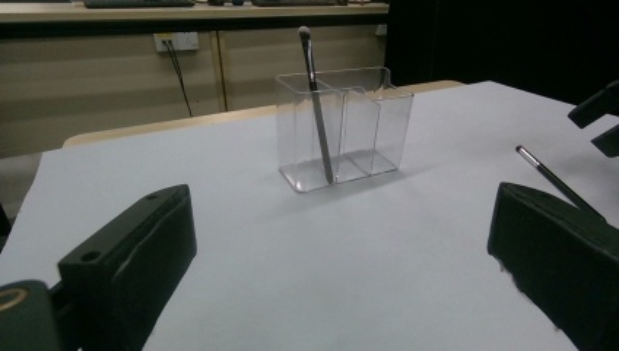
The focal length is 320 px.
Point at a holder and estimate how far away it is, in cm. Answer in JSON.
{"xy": [367, 106], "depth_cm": 29.0}
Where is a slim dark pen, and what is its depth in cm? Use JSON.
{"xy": [551, 179], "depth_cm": 33.9}
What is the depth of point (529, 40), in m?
1.085
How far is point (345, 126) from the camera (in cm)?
29.0
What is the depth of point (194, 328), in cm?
18.8
